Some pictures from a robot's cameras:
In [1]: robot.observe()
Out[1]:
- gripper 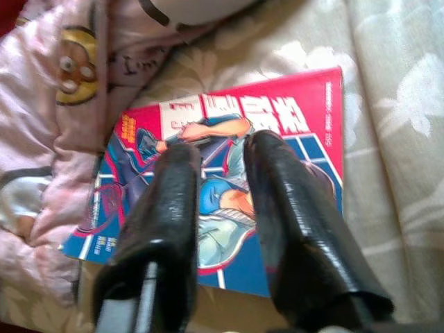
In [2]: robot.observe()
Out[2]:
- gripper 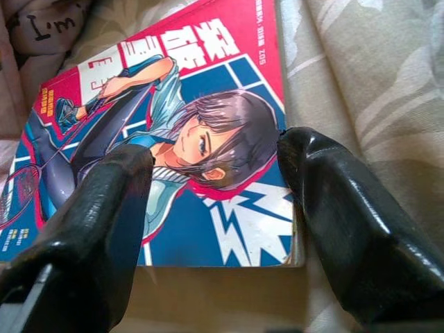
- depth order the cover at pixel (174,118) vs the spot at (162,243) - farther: the cover at pixel (174,118)
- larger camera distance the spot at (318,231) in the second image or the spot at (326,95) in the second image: the spot at (326,95) in the second image
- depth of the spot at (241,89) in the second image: 13.2cm
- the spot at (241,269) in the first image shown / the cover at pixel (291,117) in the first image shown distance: 10.5cm
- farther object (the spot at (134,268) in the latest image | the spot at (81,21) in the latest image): the spot at (81,21) in the latest image
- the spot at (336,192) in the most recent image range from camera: 7.0cm
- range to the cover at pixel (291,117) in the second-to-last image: 19.2cm
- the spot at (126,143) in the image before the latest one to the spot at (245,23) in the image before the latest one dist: 16.1cm
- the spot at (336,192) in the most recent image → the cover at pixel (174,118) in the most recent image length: 10.2cm
